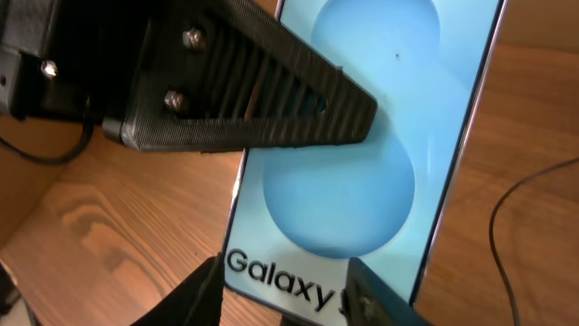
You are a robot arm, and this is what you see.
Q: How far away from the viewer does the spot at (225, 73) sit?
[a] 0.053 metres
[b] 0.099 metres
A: [b]
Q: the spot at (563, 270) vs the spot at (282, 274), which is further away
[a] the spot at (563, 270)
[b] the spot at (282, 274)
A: [a]
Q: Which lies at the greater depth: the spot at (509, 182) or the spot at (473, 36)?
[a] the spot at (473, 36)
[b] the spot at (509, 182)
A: [b]
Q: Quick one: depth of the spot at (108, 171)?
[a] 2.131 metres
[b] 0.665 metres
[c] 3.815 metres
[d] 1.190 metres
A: [b]
